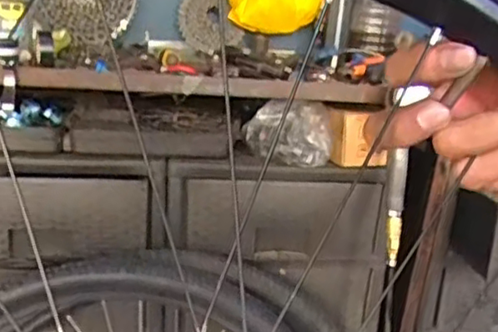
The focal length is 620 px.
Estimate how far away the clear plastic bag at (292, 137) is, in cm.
97.4
